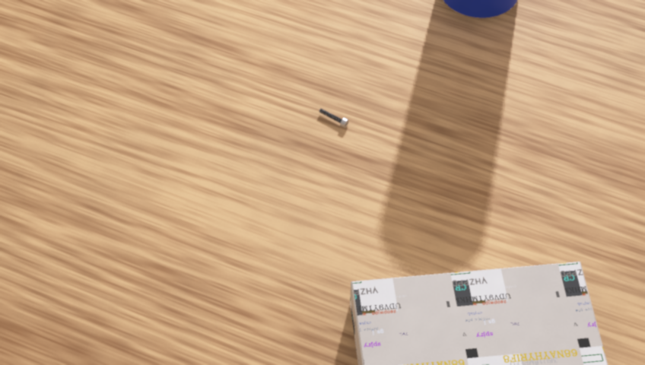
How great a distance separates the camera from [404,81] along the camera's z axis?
30.42 inches

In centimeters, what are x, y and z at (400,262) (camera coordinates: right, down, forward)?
(4.3, 4.5, 69.6)

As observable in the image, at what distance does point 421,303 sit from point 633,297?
12.2 centimetres

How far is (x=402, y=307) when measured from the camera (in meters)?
0.65

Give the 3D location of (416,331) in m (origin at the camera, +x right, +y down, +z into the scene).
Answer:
(0.048, 0.077, 0.643)

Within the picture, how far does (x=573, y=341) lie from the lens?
641 millimetres

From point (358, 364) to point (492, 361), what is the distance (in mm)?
71

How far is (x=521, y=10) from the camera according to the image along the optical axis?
809 mm

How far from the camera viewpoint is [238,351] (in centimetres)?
66.3

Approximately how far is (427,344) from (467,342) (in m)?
0.02

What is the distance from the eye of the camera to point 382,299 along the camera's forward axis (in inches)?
25.76

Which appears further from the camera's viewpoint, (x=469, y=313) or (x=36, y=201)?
(x=36, y=201)

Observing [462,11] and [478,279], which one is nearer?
[478,279]

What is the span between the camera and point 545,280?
0.66 m

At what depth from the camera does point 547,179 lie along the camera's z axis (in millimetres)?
730

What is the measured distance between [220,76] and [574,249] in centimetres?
24.1

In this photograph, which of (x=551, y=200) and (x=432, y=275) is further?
(x=551, y=200)
